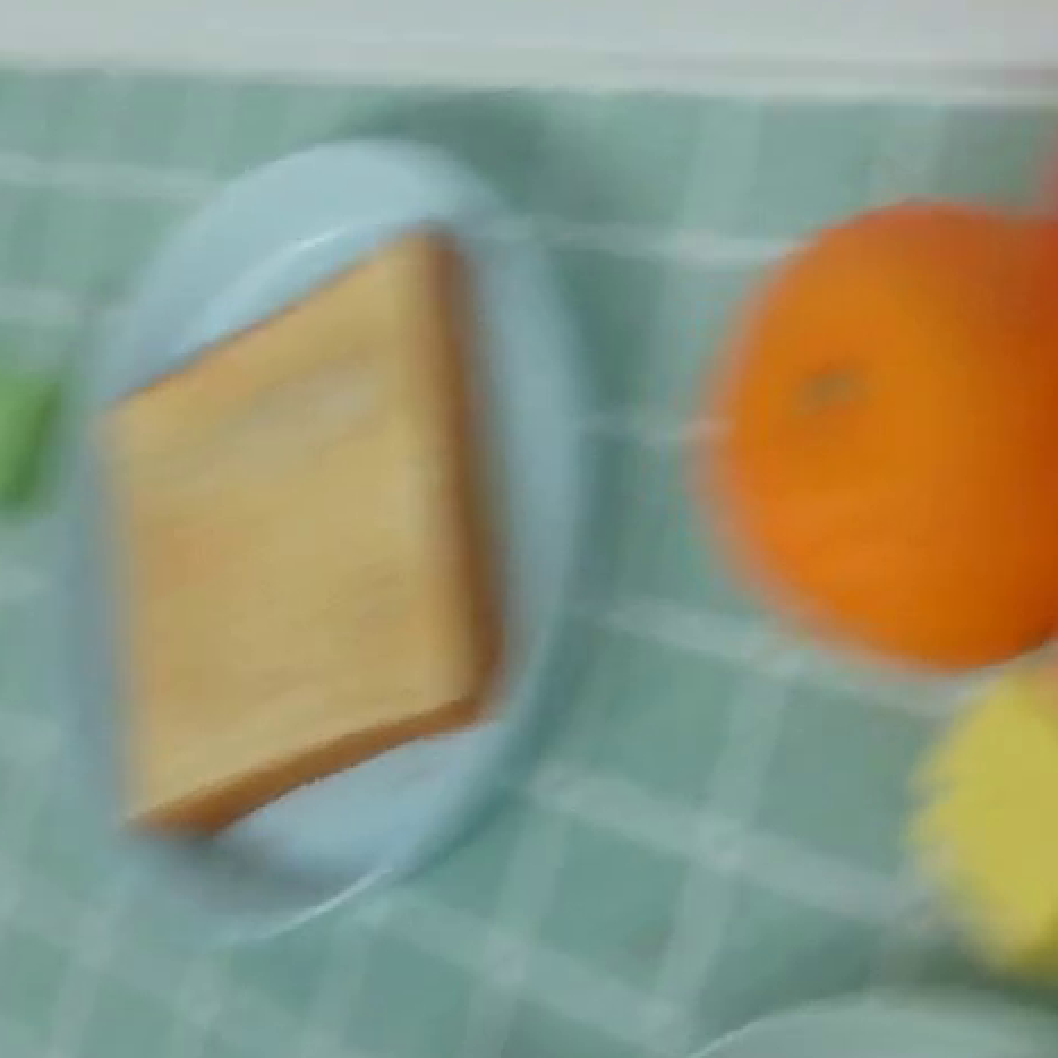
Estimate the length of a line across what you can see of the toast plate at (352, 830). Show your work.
Actual size ≈ 18.8 cm
Edges: (322, 146), (322, 909)
Size in the image = 909 - 146 = 763 px
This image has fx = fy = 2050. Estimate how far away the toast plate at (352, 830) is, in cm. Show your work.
Distance = focal length * actual size / size in the image = 2050 * 18.8 / 763 = 50.5 cm
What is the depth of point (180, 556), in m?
0.512
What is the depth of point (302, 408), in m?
0.489
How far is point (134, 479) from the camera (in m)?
0.529
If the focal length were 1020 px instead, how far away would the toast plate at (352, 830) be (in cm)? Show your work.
Distance = focal length * actual size / size in the image = 1020 * 18.8 / 763 = 25.1 cm
